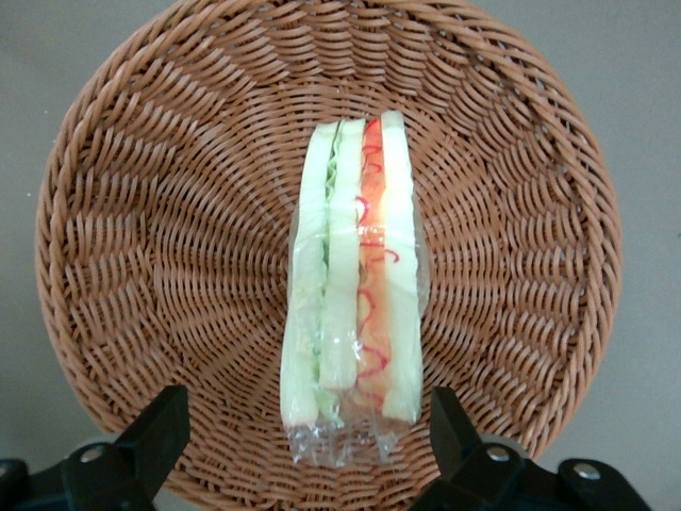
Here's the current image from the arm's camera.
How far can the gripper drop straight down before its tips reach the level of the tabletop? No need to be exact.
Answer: 11 centimeters
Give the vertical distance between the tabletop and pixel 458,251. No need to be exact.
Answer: 2 centimeters
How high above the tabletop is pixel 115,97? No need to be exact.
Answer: 5 centimeters
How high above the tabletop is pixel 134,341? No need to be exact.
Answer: 3 centimeters
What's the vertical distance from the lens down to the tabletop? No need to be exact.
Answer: 26 centimeters
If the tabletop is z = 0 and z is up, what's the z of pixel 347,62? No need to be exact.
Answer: 2 centimeters
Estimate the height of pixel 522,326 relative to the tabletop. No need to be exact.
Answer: 3 centimeters
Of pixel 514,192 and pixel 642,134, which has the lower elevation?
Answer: pixel 642,134
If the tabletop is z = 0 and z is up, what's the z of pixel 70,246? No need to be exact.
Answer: 5 centimeters
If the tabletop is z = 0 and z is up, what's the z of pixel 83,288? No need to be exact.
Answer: 4 centimeters
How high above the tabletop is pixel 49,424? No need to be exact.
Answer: 0 centimeters
